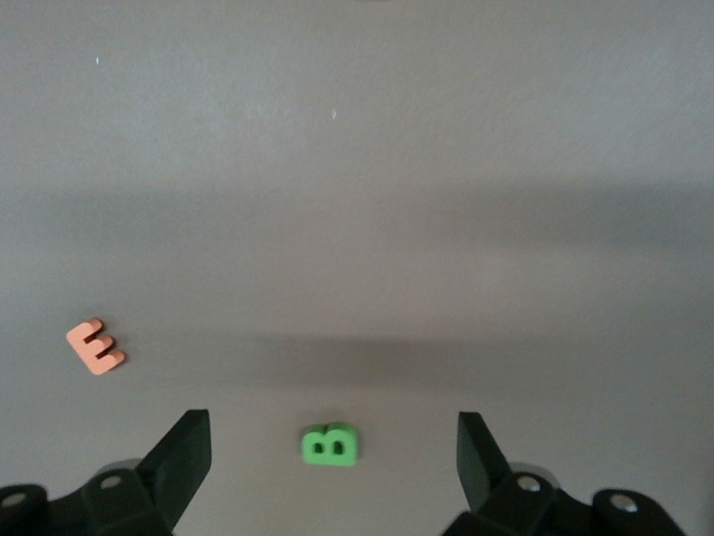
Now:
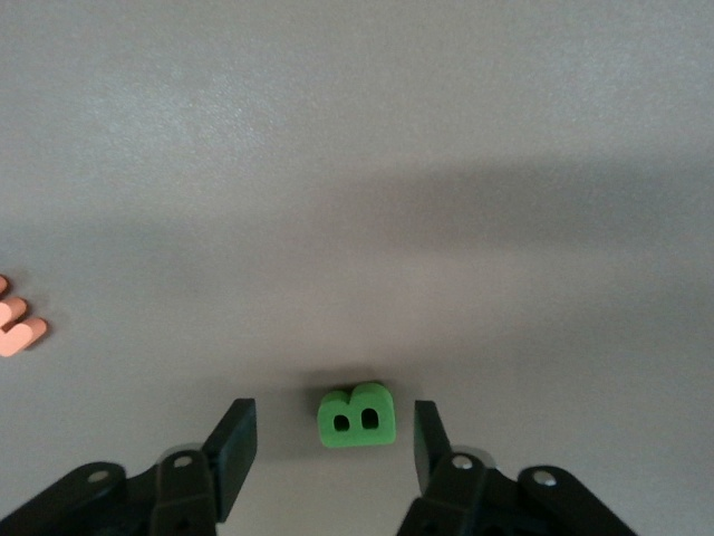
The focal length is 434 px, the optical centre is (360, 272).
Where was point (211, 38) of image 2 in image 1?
[256, 189]
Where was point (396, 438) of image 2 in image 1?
[357, 461]
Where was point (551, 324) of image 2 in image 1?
[470, 399]
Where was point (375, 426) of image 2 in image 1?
[341, 452]
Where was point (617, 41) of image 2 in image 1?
[524, 223]
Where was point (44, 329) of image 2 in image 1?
[122, 358]
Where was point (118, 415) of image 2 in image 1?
[165, 422]
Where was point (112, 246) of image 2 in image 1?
[175, 310]
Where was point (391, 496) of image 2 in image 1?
[350, 502]
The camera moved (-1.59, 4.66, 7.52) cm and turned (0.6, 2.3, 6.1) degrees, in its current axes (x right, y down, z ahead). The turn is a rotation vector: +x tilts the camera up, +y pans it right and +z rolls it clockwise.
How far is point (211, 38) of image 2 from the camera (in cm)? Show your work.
Same point in image 1: (256, 189)
Lens distortion: small
With the camera's turn undone = (256, 189) rotated by (-0.6, -2.3, -6.1) degrees = (230, 205)
Shift in y = 205 - 38 = 167 px
Pixels from centre = 205 - 272 = -67 px
Depth = (focal length × move down - pixels from centre × move ahead) / shift = (434 × 4.66 - (-67) × 7.52) / 167 = (2022.44 - (-503.84)) / 167 = 2526.28 / 167 = 15.1 cm
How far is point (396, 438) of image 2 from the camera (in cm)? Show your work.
Same point in image 1: (357, 461)
Lens distortion: small
With the camera's turn undone = (357, 461) rotated by (-0.6, -2.3, -6.1) degrees = (360, 467)
Shift in x = 360 - 396 = -36 px
Pixels from centre = 360 - 360 = 0 px
Depth = (focal length × move right - pixels from centre × move ahead) / shift = (434 × (-1.59) - 0 × 7.52) / (-36) = (-690.06 - 0) / (-36) = -690.06 / (-36) = 19.2 cm
